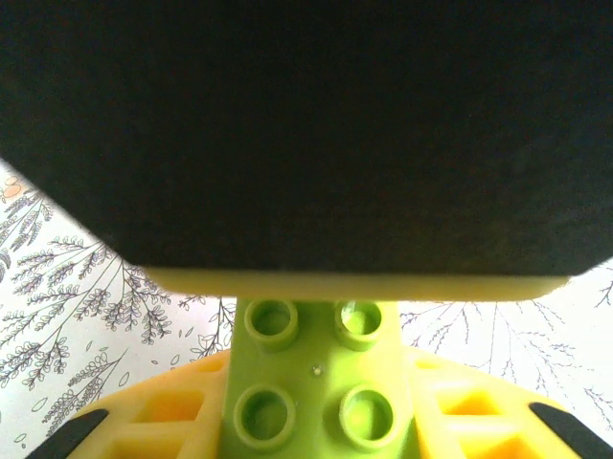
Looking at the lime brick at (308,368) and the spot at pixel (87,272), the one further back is the spot at pixel (87,272).
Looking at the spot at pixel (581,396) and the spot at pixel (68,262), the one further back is the spot at pixel (68,262).
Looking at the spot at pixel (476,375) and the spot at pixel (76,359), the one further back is the spot at pixel (76,359).
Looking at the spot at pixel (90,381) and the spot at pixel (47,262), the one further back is the spot at pixel (47,262).
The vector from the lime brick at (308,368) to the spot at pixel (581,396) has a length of 153 mm.
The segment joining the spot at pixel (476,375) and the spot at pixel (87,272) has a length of 205 mm.
